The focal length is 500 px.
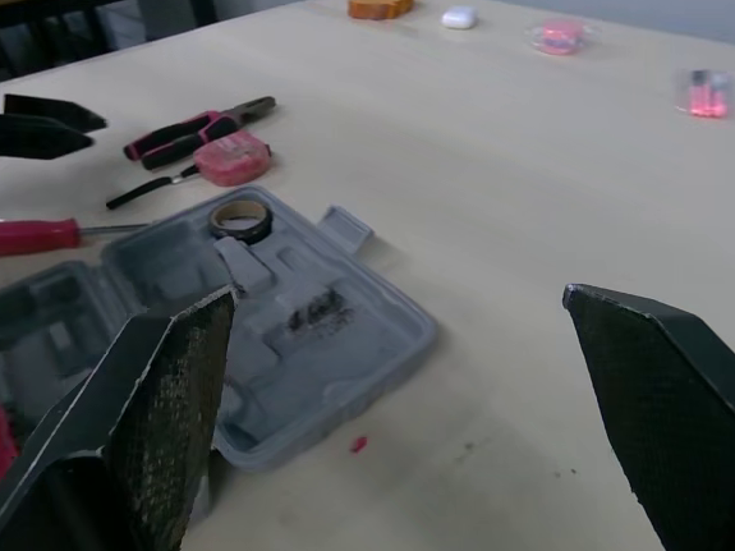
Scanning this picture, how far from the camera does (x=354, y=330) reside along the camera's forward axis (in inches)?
10.36

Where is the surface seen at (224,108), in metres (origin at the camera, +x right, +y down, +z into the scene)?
(-0.151, -0.176, 0.520)

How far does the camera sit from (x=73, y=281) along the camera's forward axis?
0.296 meters

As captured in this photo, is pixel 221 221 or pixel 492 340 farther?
pixel 221 221

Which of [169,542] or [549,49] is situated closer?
[169,542]

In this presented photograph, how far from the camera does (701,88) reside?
496mm

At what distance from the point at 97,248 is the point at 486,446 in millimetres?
286

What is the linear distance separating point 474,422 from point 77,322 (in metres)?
0.221

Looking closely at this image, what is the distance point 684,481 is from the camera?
0.223 ft

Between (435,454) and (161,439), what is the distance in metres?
0.172

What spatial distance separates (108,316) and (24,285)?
6.1 centimetres

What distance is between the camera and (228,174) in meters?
0.398

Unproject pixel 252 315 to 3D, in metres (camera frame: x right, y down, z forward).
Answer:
(-0.064, 0.022, 0.275)

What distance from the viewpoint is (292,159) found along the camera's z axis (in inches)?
16.91

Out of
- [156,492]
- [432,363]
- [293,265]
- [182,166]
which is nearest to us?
[156,492]

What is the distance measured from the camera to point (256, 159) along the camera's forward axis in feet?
1.327

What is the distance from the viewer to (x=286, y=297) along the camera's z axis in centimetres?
28.1

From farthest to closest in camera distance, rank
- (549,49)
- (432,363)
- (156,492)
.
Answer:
(549,49) > (432,363) > (156,492)

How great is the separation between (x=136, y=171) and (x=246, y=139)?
100 millimetres

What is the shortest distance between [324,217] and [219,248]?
70 millimetres

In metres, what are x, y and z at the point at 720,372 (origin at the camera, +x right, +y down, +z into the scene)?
(0.045, 0.012, 0.065)

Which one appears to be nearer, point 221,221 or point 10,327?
point 10,327

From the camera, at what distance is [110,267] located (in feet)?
0.983
